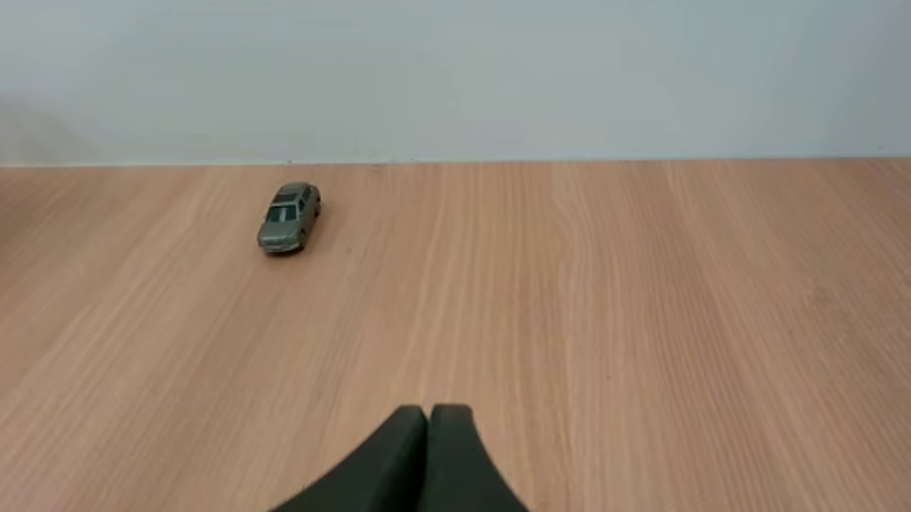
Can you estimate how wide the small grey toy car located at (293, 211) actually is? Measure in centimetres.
about 3 centimetres
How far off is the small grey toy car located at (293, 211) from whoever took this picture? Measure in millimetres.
about 395 millimetres
